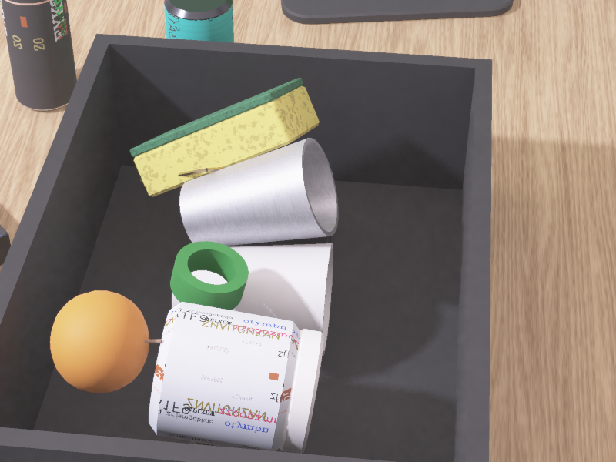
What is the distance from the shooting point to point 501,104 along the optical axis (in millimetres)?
1176

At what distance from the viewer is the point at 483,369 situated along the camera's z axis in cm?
78.0

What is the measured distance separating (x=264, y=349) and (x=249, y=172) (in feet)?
0.498

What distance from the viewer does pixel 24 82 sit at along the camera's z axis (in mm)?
1142

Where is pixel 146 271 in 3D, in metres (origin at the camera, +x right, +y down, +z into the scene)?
(-0.120, 0.030, 1.011)

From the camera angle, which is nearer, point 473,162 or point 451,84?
point 473,162

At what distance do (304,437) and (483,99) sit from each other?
0.303 metres

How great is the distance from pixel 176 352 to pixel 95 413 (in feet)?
0.451

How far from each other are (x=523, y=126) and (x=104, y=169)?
357 millimetres

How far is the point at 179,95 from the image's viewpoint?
3.453ft

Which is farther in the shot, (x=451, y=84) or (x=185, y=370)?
(x=451, y=84)

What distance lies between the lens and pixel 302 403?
799 mm

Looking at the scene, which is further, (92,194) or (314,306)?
(92,194)

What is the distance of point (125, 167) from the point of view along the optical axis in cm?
110.3

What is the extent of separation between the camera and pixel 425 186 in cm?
108.7

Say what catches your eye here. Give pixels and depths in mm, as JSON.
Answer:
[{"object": "cup", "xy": [264, 199], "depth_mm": 897}, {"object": "jar", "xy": [235, 379], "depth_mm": 795}]

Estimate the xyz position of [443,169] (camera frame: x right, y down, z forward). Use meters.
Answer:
(0.107, -0.049, 1.073)

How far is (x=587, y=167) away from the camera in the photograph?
3.648 feet
